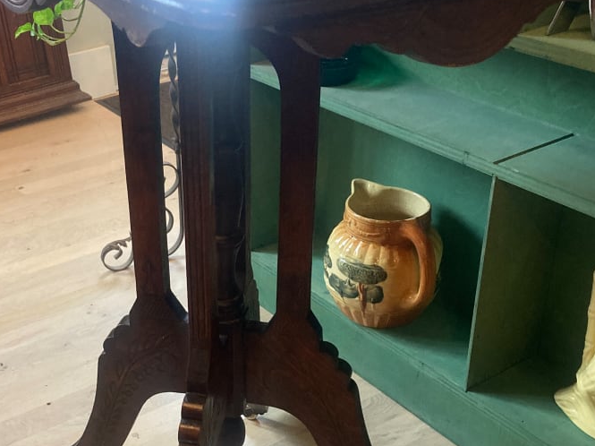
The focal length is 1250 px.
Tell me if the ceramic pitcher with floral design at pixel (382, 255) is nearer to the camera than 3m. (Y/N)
Y

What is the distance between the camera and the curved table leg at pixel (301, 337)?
1.40m

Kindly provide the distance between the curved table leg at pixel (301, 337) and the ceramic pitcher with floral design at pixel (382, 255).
0.31m

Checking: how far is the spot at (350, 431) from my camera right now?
1.42m

